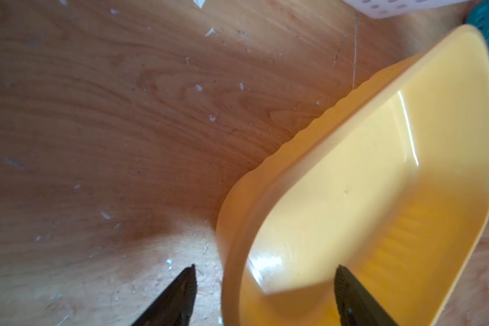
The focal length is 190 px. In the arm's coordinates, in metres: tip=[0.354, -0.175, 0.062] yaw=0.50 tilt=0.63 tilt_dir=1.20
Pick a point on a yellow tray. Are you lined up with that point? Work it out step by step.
Yellow tray: pixel (374, 179)
Where the gripper would land, going straight down: (235, 241)
Offset right in the picture ≈ 0.144 m
Offset up in the picture ≈ 0.031 m
Picture right, in the arm's axes = (cos(yaw), sin(yaw)) = (cos(0.50), sin(0.50)) = (0.878, 0.479)
Picture up, in the arm's axes = (-sin(yaw), cos(yaw)) = (-0.479, 0.878)
Move = offset right × picture right + offset up × picture up = 0.144 × (0.878, 0.479) + 0.031 × (-0.479, 0.878) = (0.112, 0.096) m
Target = tip + move = (0.354, -0.175) + (0.112, 0.096) = (0.466, -0.079) m
Length of the move = √(0.112² + 0.096²) = 0.148 m
Lined up (within 0.02 m)? 0.148 ≥ 0.02, so no
